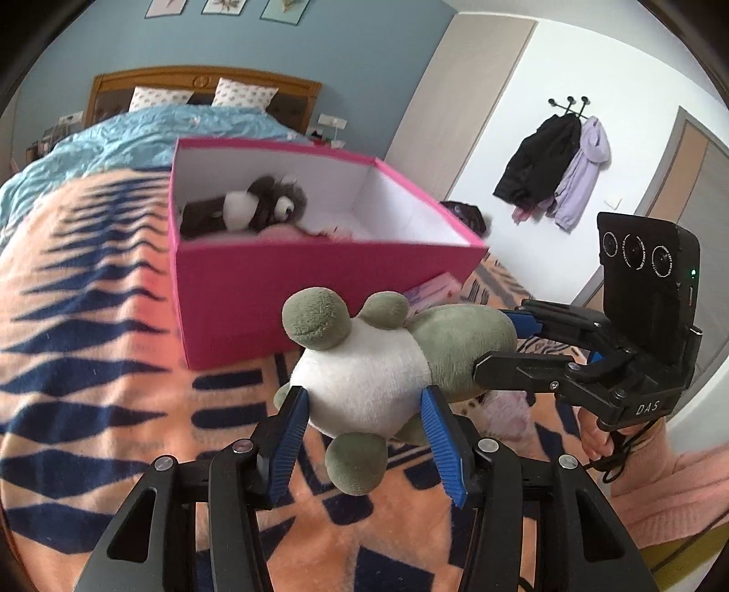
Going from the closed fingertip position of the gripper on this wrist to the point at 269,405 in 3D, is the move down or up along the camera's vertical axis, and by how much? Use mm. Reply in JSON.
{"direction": "down", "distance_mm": 23}

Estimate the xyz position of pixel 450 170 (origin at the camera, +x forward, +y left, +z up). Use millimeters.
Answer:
(1773, -615, 1097)

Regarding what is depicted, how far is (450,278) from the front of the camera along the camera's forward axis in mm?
249

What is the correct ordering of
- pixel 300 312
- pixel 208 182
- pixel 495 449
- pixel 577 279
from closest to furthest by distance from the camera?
pixel 495 449 < pixel 300 312 < pixel 208 182 < pixel 577 279

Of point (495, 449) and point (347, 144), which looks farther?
point (347, 144)

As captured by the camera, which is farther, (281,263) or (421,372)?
(281,263)

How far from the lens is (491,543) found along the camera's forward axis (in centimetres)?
4.2

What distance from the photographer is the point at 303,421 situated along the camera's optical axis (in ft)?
0.342

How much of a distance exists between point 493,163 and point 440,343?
1.901 m

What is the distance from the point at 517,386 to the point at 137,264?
1.017 feet

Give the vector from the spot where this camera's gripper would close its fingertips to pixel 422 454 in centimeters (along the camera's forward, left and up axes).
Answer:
(6.5, -4.3, -6.7)

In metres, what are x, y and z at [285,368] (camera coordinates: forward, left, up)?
(0.207, 0.062, -0.036)

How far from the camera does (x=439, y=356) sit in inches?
4.68

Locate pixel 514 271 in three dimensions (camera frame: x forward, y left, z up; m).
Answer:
(1.529, -0.905, 0.307)

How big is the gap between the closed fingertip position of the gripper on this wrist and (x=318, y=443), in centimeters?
7.3

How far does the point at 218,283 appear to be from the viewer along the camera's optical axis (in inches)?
5.18

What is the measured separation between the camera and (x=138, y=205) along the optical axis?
265 mm

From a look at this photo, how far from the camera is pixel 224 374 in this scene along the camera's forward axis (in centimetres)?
18.1

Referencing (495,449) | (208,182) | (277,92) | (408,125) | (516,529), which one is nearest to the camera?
(516,529)

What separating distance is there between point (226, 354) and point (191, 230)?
0.161 m

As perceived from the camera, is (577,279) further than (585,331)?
Yes

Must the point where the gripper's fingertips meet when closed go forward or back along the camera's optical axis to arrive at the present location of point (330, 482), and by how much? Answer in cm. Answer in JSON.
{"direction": "forward", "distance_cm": 2.7}

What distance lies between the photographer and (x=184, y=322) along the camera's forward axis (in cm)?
13.6

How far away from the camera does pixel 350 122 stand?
1.891 m

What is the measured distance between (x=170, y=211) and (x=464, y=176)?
2014mm

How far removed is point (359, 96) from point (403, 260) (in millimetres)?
2330

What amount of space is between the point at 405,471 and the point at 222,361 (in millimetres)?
153
